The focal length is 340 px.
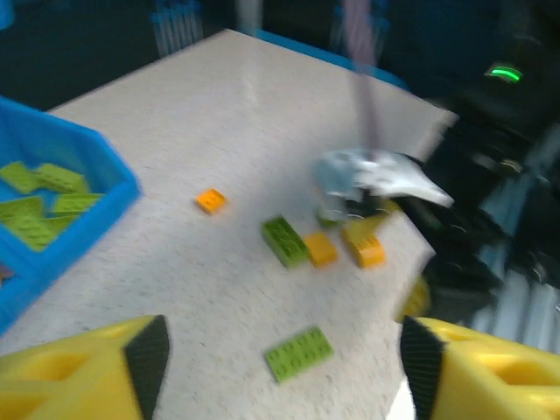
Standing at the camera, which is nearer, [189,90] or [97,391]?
[97,391]

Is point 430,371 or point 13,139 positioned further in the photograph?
point 13,139

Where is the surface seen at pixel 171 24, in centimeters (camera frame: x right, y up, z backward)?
(-24.0, 41.1, -74.9)

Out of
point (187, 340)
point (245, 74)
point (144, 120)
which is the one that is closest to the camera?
point (187, 340)

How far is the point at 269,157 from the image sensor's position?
0.55 meters

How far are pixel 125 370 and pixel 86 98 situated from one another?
0.71 metres

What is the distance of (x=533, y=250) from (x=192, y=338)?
0.44 metres

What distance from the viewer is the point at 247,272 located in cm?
40.9

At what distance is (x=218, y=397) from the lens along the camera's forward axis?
31.7cm

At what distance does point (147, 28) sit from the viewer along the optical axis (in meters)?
0.70

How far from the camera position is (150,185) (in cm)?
49.8

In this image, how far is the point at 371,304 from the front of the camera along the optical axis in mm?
388

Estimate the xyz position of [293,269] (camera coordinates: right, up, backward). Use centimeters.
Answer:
(1.7, -7.3, -41.5)

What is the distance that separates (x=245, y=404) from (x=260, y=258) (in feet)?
0.53

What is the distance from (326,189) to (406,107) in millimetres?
543

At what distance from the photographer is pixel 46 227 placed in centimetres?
39.6

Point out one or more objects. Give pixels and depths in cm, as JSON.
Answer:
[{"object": "darker green brick", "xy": [284, 241], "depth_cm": 41.7}, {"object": "orange brick", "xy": [320, 248], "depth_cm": 41.9}]

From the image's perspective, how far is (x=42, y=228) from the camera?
15.51 inches
